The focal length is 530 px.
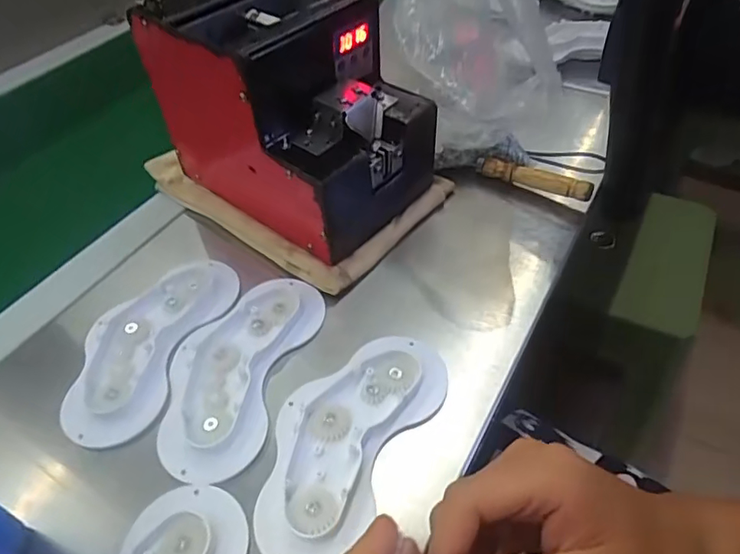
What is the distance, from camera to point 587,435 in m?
0.98

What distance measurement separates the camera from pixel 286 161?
357 mm

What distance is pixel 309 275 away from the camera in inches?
15.26

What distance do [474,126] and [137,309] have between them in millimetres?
294

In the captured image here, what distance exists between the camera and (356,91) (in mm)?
372

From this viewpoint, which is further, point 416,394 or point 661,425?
point 661,425

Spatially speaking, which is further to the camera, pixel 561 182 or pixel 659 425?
pixel 659 425

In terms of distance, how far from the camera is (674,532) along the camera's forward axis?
0.760 feet

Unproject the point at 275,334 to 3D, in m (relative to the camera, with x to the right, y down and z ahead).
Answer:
(-0.063, 0.038, 0.356)

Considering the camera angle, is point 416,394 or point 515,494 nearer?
point 515,494

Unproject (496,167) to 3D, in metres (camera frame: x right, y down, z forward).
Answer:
(0.109, -0.094, 0.457)

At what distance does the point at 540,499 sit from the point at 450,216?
0.32 metres

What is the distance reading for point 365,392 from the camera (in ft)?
1.05

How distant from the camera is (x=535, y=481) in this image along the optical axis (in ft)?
0.72

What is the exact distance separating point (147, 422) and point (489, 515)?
212 millimetres

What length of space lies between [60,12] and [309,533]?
3.137 feet

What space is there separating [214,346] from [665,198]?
2.602 ft

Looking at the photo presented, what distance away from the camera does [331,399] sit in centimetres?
31.8

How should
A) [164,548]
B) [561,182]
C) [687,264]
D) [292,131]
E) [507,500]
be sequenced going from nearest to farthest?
[507,500] → [164,548] → [292,131] → [561,182] → [687,264]

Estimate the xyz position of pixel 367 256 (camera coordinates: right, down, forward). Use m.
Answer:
(-0.002, -0.015, 0.399)

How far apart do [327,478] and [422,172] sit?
248 mm

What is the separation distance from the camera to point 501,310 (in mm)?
543

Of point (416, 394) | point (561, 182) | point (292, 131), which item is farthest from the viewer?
point (561, 182)
